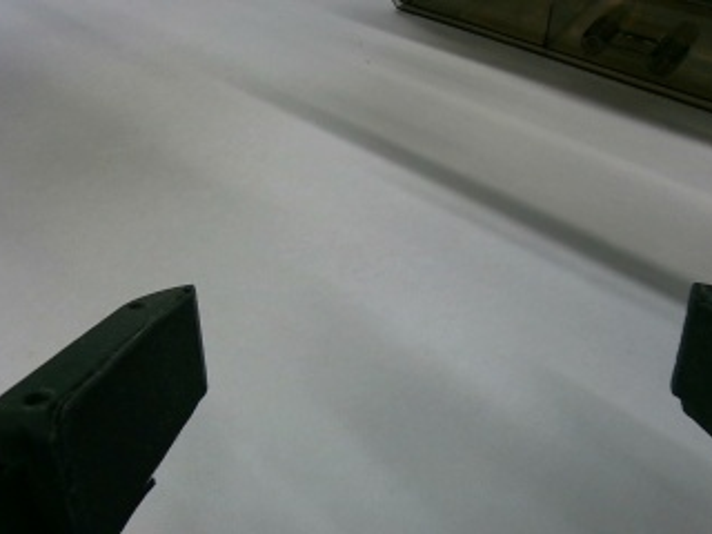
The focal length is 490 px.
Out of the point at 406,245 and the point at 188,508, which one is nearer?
the point at 188,508

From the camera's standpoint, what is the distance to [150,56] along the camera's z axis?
0.246 metres

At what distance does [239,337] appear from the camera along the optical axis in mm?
146

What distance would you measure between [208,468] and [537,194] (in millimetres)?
128

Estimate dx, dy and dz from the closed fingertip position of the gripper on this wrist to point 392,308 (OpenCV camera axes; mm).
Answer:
(-6, 6, 31)

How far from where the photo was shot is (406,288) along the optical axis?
0.146 m

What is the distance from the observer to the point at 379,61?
0.705 ft

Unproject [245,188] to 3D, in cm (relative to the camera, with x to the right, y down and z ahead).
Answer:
(-4.0, -2.9, 18.2)

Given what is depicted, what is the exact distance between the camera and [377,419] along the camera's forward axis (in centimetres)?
12.4

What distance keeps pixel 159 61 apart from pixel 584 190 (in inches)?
8.12

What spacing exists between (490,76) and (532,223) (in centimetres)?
8.0

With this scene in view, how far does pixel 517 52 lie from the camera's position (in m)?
0.204

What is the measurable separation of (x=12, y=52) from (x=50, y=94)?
57mm

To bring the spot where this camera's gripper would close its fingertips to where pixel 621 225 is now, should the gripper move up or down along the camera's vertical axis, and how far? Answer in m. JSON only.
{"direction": "up", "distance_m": 0.019}

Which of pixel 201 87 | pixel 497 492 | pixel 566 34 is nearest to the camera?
pixel 497 492

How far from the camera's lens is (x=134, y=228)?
179 millimetres

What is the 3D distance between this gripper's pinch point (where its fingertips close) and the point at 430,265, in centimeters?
3.8

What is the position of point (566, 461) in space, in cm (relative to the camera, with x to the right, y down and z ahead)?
(5.0, 4.6, 11.1)

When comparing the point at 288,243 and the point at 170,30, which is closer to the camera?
the point at 288,243

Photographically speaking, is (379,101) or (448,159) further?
(379,101)

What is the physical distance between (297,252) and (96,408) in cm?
10.3

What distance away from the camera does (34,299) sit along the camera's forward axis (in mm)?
167

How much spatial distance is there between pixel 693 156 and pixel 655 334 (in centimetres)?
7.4

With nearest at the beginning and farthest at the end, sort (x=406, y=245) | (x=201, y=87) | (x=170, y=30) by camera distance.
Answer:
(x=406, y=245)
(x=201, y=87)
(x=170, y=30)

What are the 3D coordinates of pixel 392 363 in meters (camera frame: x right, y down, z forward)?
(0.010, 0.027, 0.132)

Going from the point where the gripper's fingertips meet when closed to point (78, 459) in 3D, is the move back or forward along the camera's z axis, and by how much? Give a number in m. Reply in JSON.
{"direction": "back", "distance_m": 0.054}

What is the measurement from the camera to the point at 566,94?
184 mm
